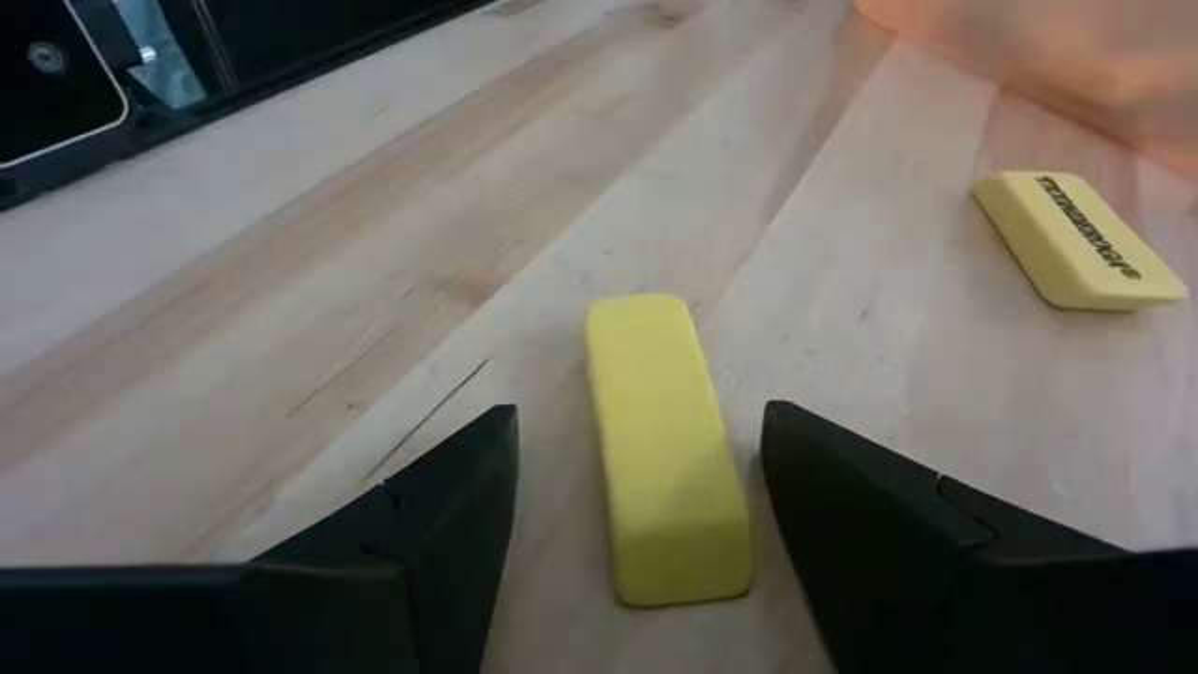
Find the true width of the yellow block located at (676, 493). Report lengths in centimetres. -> 2 centimetres.
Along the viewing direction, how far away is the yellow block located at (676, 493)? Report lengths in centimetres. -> 9 centimetres.
